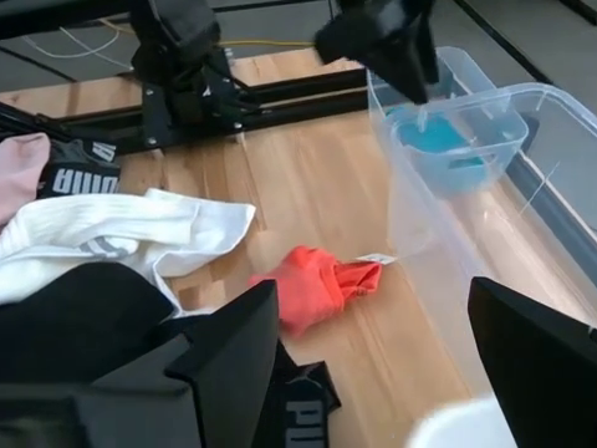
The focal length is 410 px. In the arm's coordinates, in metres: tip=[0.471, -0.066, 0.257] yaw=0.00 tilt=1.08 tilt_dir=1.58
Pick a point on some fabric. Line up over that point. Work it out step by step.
Fabric: pixel (319, 281)
Going straight down, the gripper lands: below the image
Offset right in the image ≈ -0.040 m
Offset up in the image ≈ 0.148 m
Image right, in the arm's axes = (cos(yaw), sin(yaw)) = (cos(0.00), sin(0.00)) = (1.000, 0.000)
Image up, in the arm's axes = (-sin(yaw), cos(yaw)) = (0.000, 1.000)
Move = offset right * image right + offset up * image up = -0.040 * (1.000, 0.000) + 0.148 * (0.000, 1.000) = (-0.040, 0.148) m
Target = tip + move = (0.471, -0.066) + (-0.040, 0.148) = (0.431, 0.082) m
Distance to move = sqrt((-0.040)^2 + 0.148^2) = 0.153 m
Lined up before moving (within 0.02 m)? 0.153 >= 0.02, so no
